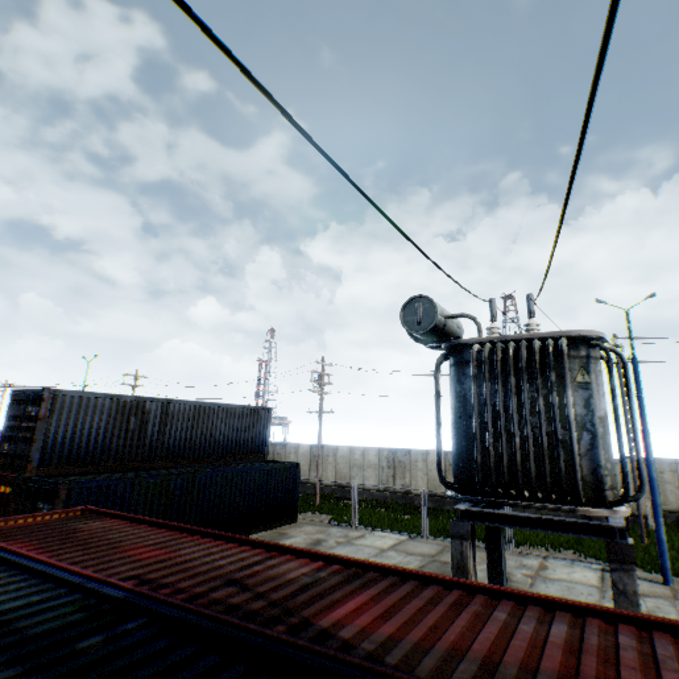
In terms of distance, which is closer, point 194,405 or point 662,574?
point 662,574

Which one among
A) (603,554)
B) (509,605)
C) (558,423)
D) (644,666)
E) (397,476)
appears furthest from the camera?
(397,476)

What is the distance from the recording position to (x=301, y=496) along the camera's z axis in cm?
3251

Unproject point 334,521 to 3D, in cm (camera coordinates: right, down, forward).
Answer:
(-19, 944, 2277)

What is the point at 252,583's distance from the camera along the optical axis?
18.7ft

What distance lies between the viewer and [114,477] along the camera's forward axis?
15.3m

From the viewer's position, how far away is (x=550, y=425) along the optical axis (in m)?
6.93

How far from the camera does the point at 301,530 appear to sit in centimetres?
2145

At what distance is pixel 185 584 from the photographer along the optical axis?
5588 mm

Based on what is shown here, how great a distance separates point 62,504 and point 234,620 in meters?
12.3

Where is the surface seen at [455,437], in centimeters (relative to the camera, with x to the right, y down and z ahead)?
(219, 181, 792)

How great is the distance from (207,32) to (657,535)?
1937 centimetres

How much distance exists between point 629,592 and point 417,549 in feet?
46.3

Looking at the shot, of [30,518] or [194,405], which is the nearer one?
[30,518]

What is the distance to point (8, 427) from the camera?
17.0m

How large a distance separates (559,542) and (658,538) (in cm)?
582

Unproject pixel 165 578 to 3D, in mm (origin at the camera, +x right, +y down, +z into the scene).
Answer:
(-2233, 3075, 5819)

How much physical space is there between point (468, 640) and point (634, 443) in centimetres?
446

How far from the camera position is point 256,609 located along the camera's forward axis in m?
4.88

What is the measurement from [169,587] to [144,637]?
1314 millimetres

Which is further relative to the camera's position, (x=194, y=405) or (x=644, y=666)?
(x=194, y=405)

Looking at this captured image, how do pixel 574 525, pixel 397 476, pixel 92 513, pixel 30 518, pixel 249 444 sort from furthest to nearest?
pixel 397 476
pixel 249 444
pixel 92 513
pixel 30 518
pixel 574 525

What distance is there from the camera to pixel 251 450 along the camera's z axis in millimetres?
24416
